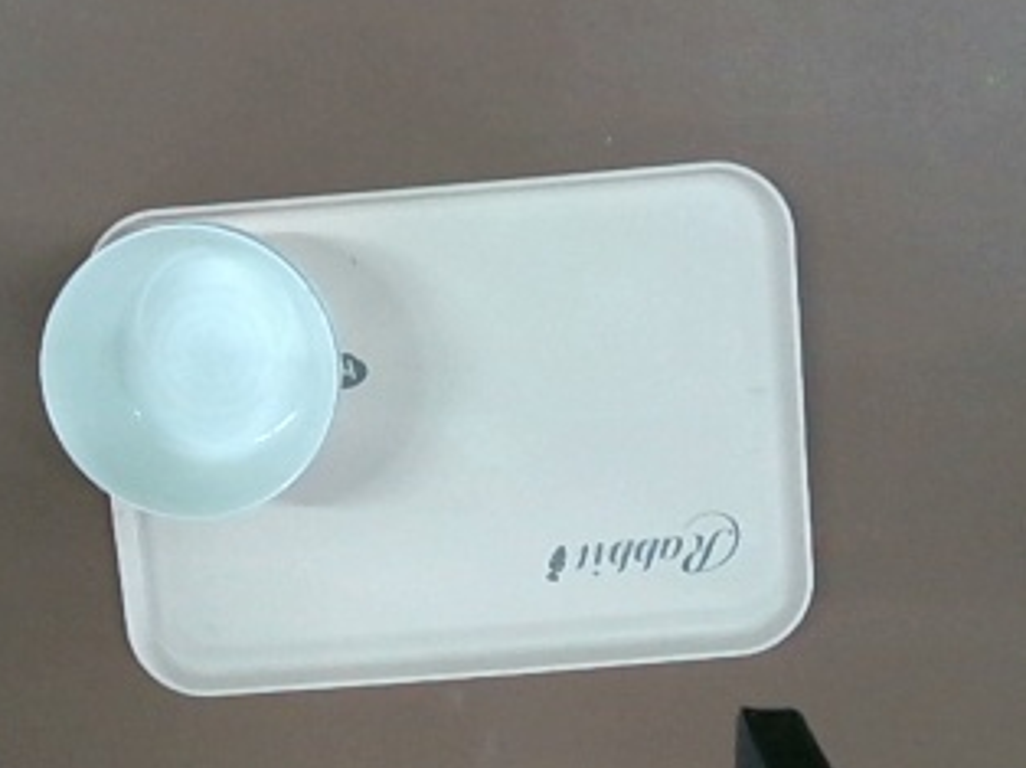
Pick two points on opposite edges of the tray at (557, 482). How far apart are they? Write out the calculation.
Physical size ≈ 22.0 cm
Opposite edges: (438, 188), (477, 673)
Size in pixels = √((477 - 438)² + (673 - 188)²) = 487 px
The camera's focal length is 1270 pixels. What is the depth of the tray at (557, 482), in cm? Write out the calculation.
Distance = focal length · physical size / size in pixels = 1270 · 22.0 / 487 = 57.4 cm
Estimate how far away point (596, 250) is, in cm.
55.0
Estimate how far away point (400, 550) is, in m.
0.567
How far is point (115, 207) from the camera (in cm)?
55.3
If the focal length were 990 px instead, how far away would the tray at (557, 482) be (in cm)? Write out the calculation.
Distance = focal length · physical size / size in pixels = 990 · 22.0 / 487 = 44.7 cm
